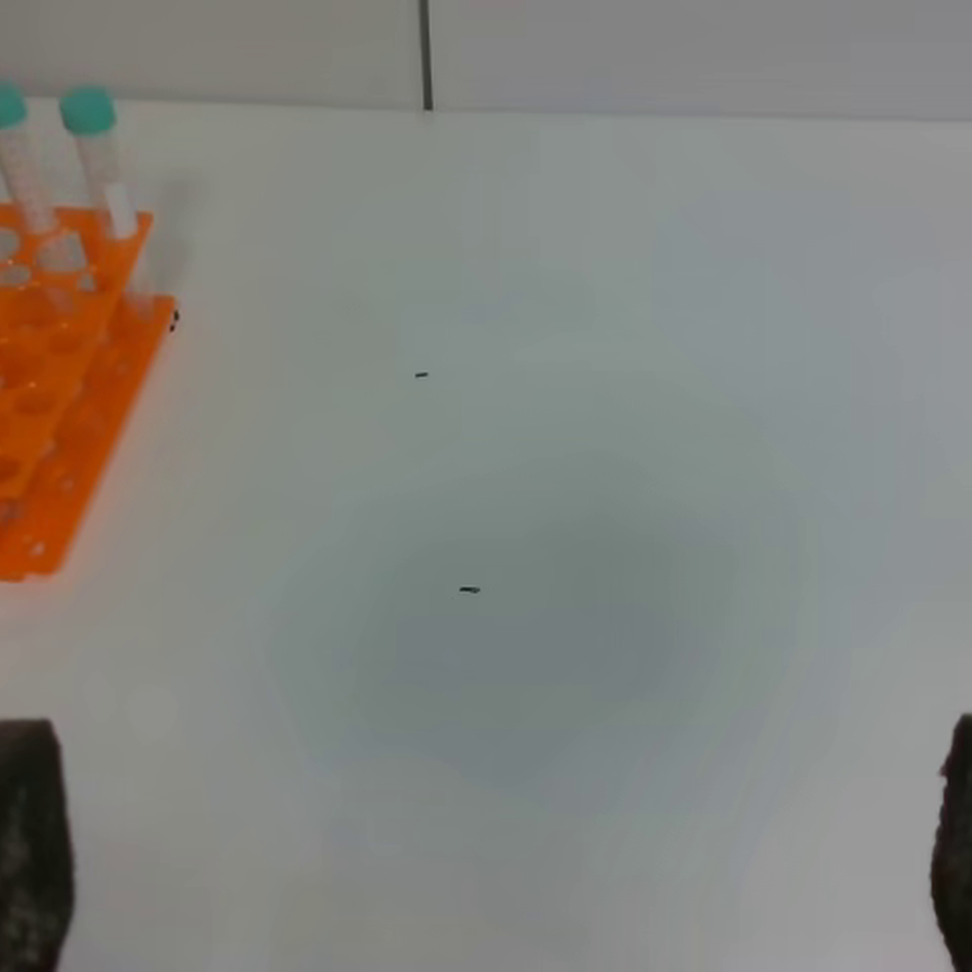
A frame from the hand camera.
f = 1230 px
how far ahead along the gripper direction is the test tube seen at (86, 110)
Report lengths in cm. It's 40.3 cm.
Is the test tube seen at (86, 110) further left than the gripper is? yes
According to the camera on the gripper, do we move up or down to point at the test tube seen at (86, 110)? The gripper should go up.
